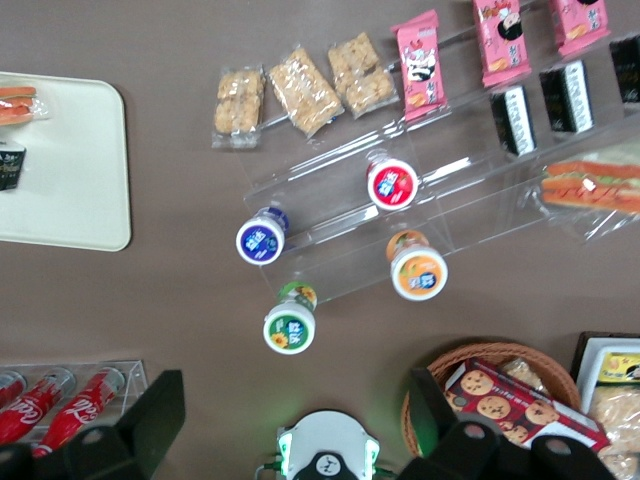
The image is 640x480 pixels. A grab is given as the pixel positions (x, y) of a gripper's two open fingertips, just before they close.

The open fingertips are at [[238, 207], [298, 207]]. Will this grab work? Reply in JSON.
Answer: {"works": false, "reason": "slips"}

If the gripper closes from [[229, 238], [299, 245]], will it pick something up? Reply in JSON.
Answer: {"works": true}

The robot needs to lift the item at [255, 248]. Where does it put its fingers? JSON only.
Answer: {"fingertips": [[239, 217], [289, 253]]}

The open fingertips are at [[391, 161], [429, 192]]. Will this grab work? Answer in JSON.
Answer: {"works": false, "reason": "finger_hits_object"}

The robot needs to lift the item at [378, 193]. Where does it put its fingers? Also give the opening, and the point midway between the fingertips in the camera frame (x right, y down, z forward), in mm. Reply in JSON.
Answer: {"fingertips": [[364, 202], [415, 160]], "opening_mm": 77, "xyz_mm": [78, -70, 459]}

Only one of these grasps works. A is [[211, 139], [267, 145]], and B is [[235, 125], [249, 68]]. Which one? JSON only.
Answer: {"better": "A", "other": "finger_hits_object"}

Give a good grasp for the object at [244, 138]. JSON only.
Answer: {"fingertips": [[211, 106], [268, 110]]}

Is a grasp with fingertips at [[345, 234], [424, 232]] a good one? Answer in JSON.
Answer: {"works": false, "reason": "slips"}

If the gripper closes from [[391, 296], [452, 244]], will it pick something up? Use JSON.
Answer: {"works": true}

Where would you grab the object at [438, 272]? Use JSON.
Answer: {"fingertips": [[383, 280], [447, 250]]}

